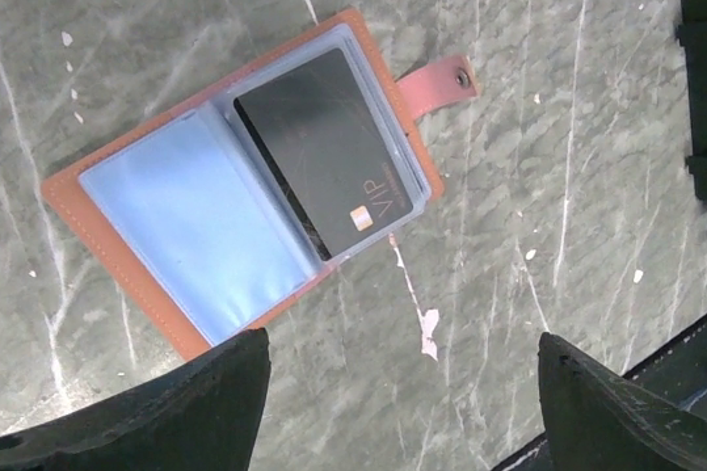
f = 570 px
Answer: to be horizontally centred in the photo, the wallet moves right.
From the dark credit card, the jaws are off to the right as seen in the photo.
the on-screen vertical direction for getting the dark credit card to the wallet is down
